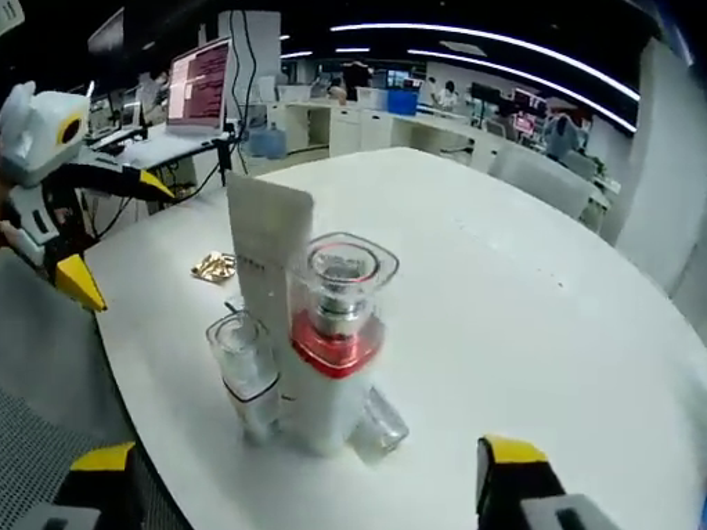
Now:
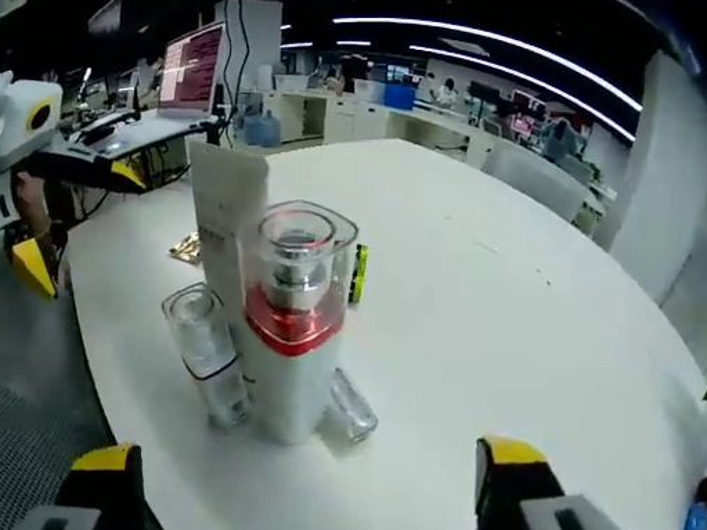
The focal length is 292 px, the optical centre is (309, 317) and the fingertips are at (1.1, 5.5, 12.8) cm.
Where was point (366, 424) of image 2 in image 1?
[398, 434]
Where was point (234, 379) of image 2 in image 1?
[274, 399]
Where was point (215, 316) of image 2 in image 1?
[259, 342]
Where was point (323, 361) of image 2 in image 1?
[362, 381]
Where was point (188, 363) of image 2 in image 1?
[231, 386]
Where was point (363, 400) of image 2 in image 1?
[394, 411]
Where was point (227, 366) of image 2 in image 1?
[269, 387]
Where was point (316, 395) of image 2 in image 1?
[352, 410]
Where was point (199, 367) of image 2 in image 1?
[243, 390]
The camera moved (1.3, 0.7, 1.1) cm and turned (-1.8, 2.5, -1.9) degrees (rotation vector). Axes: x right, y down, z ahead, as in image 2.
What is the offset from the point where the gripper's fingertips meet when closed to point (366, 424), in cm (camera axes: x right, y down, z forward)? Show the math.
In image 1: (398, 434)
Lens distortion: too large to triangulate
Estimated depth ≈ 19.4 cm
Right of the camera ≈ 4.0 cm
Down from the camera ≈ 7.6 cm
From the fingertips = (right, down, depth) − fingertips = (4.0, 7.6, 19.4) − (1.1, 5.5, 12.8) = (2.9, 2.1, 6.6) cm
Is that point where the fingertips would close? no
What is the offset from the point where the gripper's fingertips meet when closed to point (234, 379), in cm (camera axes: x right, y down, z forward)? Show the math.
In image 1: (274, 399)
Lens distortion: small
Without the rotation = (274, 399) rotated by (1.8, -2.5, 1.9) degrees = (259, 388)
Shift in x = 259 − 234 = 25 px
Pixels from centre = 259 − 309 = -50 px
Depth = (focal length × move right − pixels from centre × move ahead) / shift = (292 × 1.3 − (-50) × 1.1) / 25 = (379.6 − (-55)) / 25 = 434.6 / 25 = 17.4 cm
Right of the camera ≈ -4.7 cm
Down from the camera ≈ 3.9 cm
From the fingertips = (right, down, depth) − fingertips = (-4.7, 3.9, 17.4) − (1.1, 5.5, 12.8) = (-5.8, -1.6, 4.6) cm
Is that point where the fingertips would close? no
